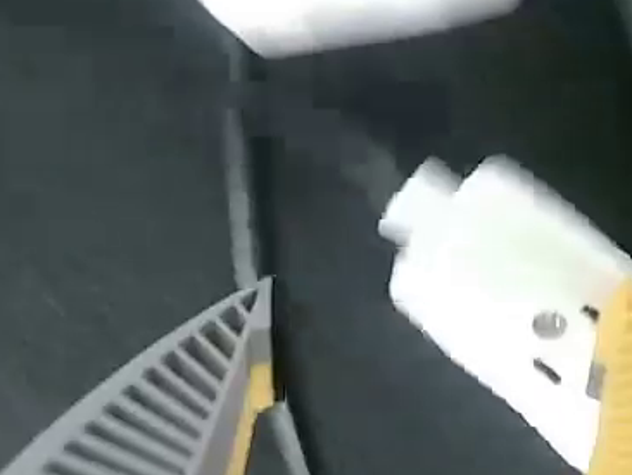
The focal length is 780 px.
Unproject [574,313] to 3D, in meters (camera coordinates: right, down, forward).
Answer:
(0.037, 0.011, 0.114)

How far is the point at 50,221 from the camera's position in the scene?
0.532ft

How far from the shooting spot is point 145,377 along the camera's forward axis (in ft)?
0.342

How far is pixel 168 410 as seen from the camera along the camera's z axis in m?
0.099

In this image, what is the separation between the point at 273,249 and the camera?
15.0 cm

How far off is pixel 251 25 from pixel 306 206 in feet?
0.129

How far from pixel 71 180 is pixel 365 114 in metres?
0.062

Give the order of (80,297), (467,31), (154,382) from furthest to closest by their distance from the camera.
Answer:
(80,297) > (467,31) > (154,382)

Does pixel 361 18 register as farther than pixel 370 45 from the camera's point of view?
No

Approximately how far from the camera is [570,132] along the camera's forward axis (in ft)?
0.427

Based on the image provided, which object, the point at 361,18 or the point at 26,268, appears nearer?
the point at 361,18

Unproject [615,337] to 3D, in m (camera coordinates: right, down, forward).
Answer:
(0.040, 0.013, 0.106)

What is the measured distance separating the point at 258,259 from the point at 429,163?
0.038 m

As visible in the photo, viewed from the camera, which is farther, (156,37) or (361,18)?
(156,37)

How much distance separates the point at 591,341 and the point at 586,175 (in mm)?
31

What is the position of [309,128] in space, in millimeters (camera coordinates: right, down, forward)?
(-1, -20, 142)

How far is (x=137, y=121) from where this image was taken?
5.97 inches

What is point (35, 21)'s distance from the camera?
15.3cm

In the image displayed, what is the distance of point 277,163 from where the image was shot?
5.74 inches

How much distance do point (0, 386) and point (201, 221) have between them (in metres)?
0.062

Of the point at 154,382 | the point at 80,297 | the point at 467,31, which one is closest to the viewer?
the point at 154,382

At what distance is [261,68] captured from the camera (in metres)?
0.142
